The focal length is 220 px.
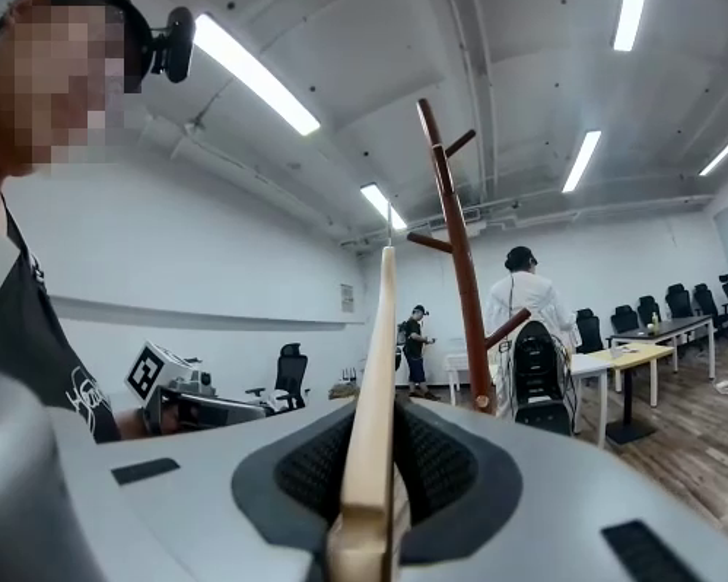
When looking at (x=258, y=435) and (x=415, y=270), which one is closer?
(x=258, y=435)

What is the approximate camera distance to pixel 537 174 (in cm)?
284.9

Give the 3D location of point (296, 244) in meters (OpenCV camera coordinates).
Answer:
(-1.042, -0.715, 3.318)

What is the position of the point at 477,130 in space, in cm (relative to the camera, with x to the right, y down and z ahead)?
(126.0, -183.4, 195.9)

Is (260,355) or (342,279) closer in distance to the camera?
(260,355)

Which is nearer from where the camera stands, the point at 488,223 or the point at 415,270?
the point at 488,223

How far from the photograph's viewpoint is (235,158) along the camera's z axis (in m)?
1.93

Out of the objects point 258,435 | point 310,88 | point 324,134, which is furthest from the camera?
point 324,134

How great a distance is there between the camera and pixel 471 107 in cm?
177.6

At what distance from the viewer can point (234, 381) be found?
2196 millimetres

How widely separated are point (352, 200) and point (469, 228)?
79.21 inches

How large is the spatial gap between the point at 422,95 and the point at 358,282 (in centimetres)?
360.4

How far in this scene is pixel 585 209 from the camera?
2408 millimetres

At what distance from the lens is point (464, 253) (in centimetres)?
34.5

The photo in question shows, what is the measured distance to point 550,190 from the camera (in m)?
2.42

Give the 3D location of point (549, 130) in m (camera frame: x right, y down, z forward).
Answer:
(2.496, -2.220, 1.984)

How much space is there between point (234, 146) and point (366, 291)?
366.7cm

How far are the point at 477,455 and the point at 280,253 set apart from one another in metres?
3.27

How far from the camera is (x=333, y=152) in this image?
2327 millimetres

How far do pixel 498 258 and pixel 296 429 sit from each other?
4315 mm

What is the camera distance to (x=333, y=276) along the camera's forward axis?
4.04 m

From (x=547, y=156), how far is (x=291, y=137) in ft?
12.23

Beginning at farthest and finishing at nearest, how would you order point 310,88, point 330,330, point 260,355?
point 330,330 → point 260,355 → point 310,88
